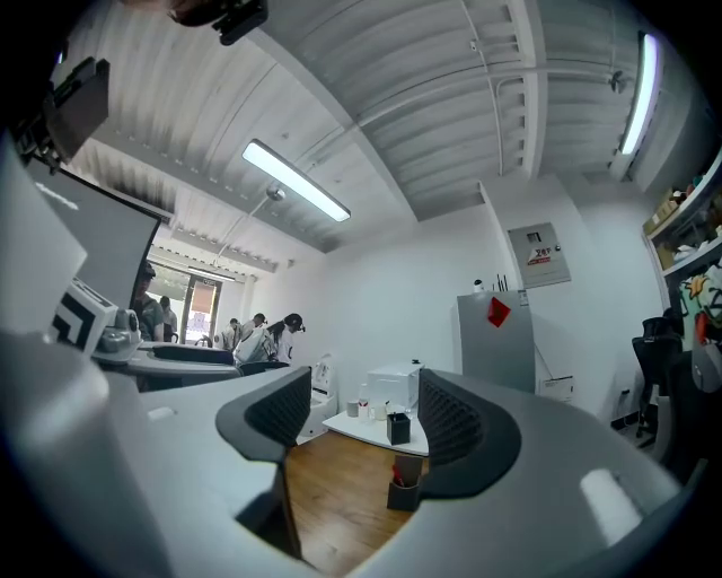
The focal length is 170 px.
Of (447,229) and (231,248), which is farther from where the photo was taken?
(231,248)

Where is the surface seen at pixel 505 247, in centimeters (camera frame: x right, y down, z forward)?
(127.6, -35.4, 125.6)

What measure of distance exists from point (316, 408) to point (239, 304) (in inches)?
155.85

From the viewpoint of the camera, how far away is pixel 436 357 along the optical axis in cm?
151.4

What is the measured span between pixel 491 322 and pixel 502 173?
63.25 inches

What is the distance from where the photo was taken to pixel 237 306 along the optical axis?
4108 millimetres

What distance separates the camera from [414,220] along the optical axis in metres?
2.002

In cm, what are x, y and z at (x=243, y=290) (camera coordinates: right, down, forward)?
(-349.2, 10.7, 429.4)

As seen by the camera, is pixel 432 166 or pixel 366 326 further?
pixel 366 326

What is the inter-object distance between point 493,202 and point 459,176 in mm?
457

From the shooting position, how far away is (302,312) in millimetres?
2783

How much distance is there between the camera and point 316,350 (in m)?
2.403

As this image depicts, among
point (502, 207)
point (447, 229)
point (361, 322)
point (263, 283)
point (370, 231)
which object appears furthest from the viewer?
point (263, 283)

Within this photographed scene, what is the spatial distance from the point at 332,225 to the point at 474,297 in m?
2.085

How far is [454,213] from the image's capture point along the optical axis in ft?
5.779

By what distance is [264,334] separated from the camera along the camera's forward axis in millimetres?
1444

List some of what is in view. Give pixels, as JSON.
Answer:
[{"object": "pen holder", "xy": [403, 490]}]

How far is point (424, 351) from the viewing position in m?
1.588
